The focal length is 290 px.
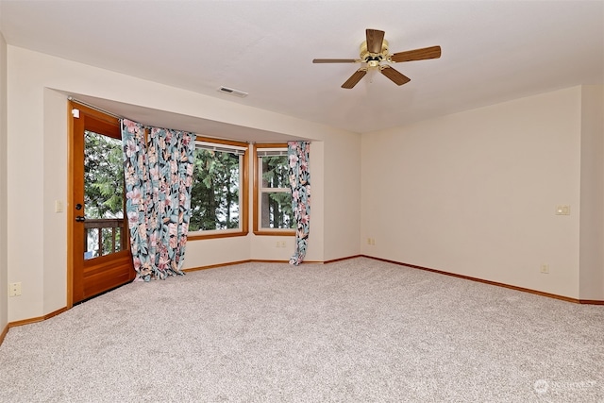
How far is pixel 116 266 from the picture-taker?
360 centimetres

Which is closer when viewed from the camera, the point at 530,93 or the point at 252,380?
the point at 252,380

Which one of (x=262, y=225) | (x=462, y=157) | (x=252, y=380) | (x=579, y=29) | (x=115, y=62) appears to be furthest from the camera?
(x=262, y=225)

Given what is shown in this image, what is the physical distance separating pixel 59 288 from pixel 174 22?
2646 millimetres

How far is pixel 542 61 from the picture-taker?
2676mm

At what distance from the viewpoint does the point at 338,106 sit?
394 cm

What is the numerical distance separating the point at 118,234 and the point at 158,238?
0.47 m

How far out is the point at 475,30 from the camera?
2184 millimetres

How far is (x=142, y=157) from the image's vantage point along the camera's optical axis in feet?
12.4

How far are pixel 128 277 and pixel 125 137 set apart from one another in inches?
70.3

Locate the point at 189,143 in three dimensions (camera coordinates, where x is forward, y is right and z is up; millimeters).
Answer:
(4305, -1652, 843)

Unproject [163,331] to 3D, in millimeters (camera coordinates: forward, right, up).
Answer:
(2447, -1151, -1084)

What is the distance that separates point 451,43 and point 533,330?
2510 mm

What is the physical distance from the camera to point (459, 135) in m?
4.25

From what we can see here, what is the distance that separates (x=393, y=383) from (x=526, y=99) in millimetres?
3710

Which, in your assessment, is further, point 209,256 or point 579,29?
point 209,256

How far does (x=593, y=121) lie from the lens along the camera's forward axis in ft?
10.7

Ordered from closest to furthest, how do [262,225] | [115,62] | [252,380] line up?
1. [252,380]
2. [115,62]
3. [262,225]

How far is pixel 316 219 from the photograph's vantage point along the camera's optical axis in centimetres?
502

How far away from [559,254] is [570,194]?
0.69m

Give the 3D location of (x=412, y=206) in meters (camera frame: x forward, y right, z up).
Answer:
(4.87, 1.84, -0.08)

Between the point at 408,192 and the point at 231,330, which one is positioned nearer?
the point at 231,330

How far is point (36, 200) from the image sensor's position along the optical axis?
261 cm
